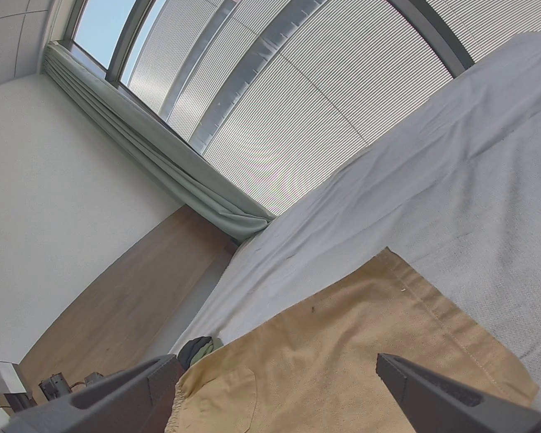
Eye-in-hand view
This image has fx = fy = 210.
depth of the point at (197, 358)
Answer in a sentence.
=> The camera is 43.0 cm from the point at (197, 358).
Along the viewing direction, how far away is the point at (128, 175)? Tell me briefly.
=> 126.8 cm from the camera.
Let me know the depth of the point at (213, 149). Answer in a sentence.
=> I'd say 130.3 cm.
